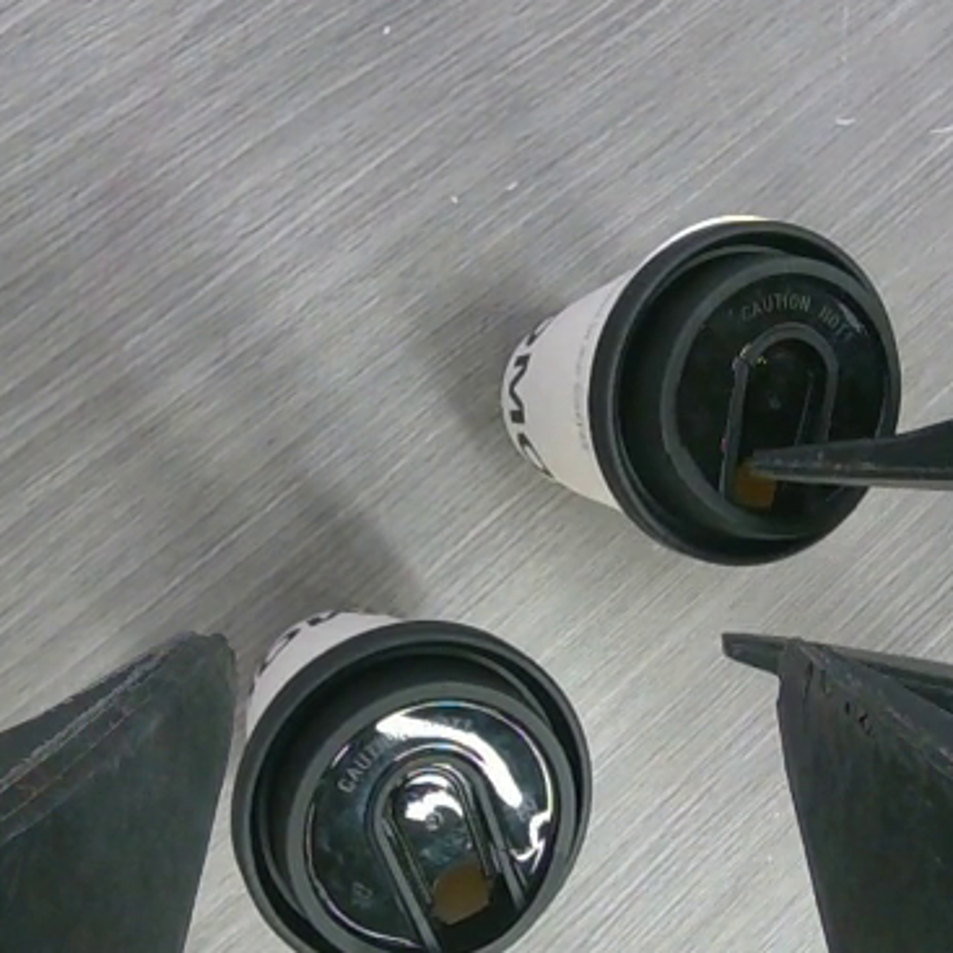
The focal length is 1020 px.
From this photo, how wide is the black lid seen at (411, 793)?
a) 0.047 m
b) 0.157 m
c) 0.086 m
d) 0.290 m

c

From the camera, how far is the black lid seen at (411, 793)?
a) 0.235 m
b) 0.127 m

a

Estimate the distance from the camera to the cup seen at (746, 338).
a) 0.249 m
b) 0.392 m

a

